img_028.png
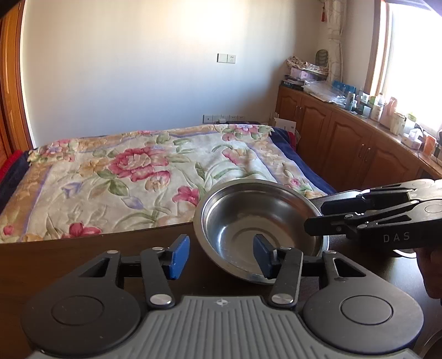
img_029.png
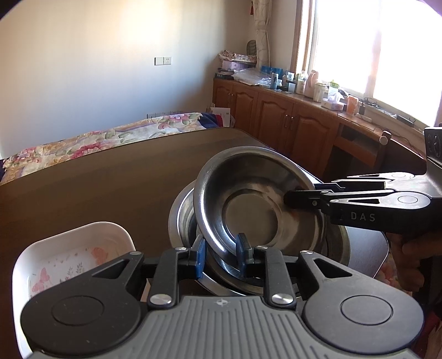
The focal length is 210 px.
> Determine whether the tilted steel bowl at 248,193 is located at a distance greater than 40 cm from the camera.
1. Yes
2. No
2.
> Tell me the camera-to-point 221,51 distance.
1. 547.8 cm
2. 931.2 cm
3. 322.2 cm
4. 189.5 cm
4.
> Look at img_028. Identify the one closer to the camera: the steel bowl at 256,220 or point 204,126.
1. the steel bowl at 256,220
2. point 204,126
1.
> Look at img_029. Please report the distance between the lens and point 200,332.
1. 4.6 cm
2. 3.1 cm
1.
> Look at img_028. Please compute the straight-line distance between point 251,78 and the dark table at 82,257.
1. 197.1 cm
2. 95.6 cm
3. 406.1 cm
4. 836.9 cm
1.
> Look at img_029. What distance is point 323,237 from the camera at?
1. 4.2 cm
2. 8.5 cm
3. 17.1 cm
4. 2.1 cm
3.
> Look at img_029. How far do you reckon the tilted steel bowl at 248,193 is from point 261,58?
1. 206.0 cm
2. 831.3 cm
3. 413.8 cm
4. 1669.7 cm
1.
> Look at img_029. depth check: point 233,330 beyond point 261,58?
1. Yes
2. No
2.
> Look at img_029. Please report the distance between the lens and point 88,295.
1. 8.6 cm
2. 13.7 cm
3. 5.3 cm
3.
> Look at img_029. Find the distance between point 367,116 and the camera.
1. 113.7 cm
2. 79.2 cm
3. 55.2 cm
1.
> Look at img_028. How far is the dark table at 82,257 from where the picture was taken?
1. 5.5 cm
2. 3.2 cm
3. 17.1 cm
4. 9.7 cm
3.
